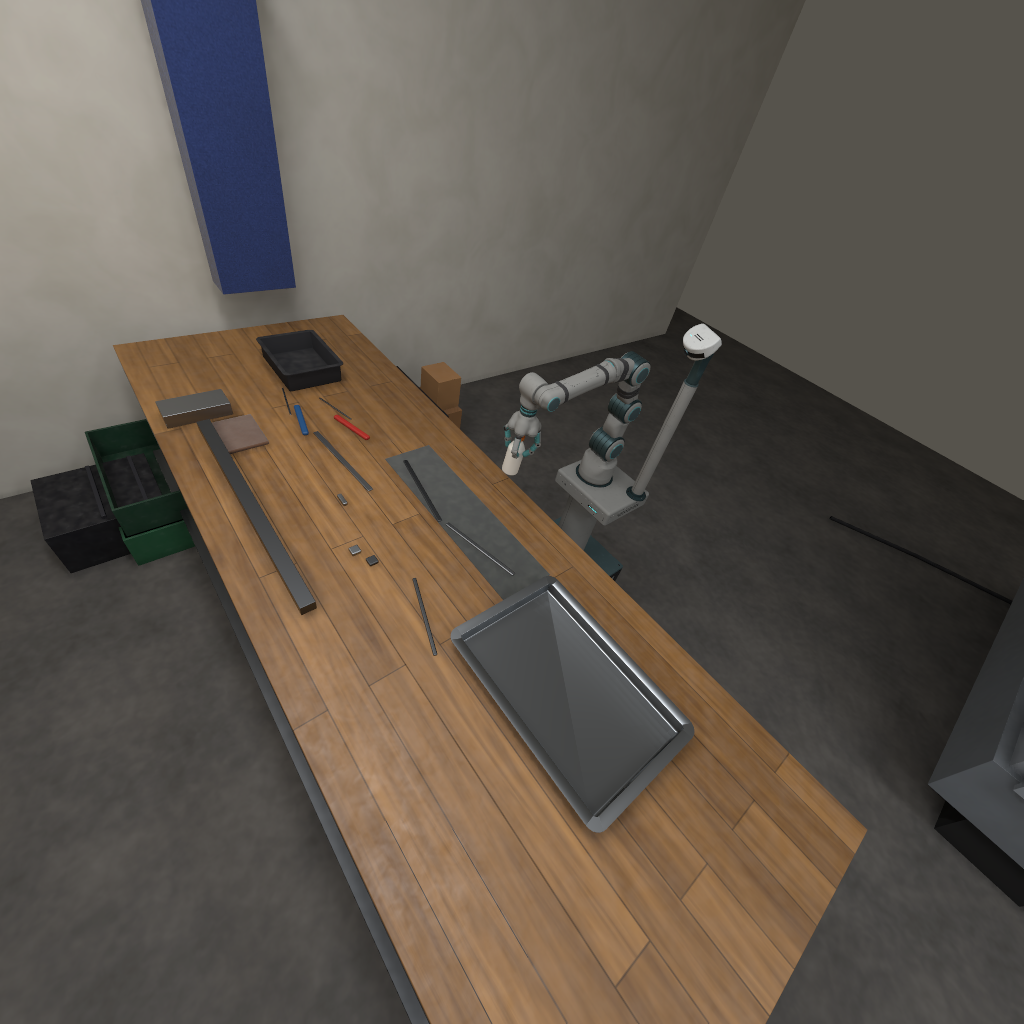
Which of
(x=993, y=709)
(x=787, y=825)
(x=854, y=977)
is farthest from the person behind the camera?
(x=993, y=709)

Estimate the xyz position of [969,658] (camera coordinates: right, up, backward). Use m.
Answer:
(2.886, -0.924, -3.010)

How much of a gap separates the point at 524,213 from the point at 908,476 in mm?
4162

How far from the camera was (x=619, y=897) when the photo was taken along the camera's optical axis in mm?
1135

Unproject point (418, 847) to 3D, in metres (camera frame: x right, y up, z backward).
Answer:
(-0.222, -0.797, -1.134)

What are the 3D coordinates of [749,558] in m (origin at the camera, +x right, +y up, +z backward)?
(1.638, -0.321, -3.292)

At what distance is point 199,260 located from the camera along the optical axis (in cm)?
244.4

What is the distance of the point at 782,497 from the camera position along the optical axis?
385.9 cm

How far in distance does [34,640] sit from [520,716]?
2.257 meters

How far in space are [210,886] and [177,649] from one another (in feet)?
3.237

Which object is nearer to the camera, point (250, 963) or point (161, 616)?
point (250, 963)

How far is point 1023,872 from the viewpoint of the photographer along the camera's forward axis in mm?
2004

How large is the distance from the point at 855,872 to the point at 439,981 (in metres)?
2.024

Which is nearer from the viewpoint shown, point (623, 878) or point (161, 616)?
point (623, 878)

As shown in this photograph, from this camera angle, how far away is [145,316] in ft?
8.052

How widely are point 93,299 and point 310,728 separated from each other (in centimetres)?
239.1

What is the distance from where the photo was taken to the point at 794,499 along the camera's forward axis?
3869 mm

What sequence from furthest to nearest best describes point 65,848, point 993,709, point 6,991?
1. point 993,709
2. point 65,848
3. point 6,991

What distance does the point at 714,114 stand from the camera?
3.996 metres

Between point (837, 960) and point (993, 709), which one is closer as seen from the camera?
point (837, 960)

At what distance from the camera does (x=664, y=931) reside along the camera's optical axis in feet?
3.627

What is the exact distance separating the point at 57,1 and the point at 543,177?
254.7cm

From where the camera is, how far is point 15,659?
6.708 ft
